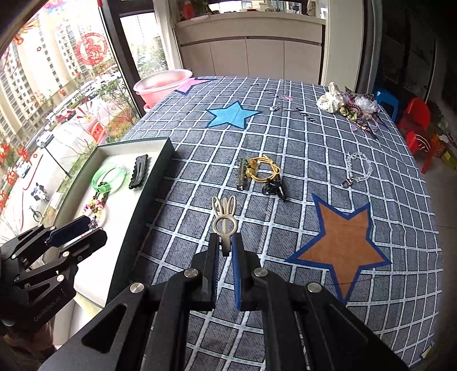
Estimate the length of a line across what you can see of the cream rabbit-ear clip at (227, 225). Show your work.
True span ≈ 2.0 cm
Edge pixels: (212, 226), (238, 225)
Span in the image = √((238 - 212)² + (226 - 225)²) = 26 px
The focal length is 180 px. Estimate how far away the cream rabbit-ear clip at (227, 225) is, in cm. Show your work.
Distance from the camera = focal length · true span / span in the image = 180 · 2.0 / 26 = 13.8 cm
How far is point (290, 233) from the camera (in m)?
0.202
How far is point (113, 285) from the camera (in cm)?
15.6
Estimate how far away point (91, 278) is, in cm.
18.8
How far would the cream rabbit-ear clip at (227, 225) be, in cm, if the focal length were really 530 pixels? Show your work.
Distance from the camera = focal length · true span / span in the image = 530 · 2.0 / 26 = 40.8 cm
